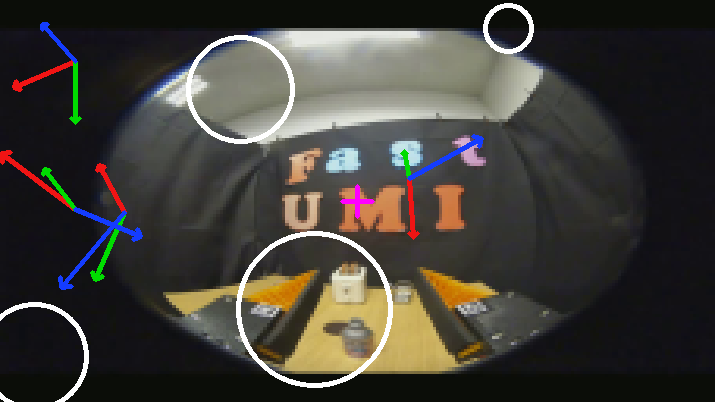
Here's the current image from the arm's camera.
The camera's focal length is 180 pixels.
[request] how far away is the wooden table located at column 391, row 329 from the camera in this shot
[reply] 48.4 cm
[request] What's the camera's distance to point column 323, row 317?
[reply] 57.1 cm
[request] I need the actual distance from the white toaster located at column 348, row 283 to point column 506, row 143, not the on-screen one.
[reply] 136.0 cm
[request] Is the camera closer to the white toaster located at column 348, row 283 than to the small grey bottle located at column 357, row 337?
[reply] no
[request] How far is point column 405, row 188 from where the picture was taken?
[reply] 97.6 cm
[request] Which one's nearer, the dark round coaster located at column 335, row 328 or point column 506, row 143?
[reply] the dark round coaster located at column 335, row 328
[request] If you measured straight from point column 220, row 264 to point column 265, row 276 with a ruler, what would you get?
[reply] 31.8 cm
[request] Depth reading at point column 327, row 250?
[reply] 101.7 cm
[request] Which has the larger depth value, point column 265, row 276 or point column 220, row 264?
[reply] point column 265, row 276
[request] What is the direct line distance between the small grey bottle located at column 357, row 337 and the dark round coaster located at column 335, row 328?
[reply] 27.2 cm
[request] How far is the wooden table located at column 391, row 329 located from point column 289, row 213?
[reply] 94.3 cm
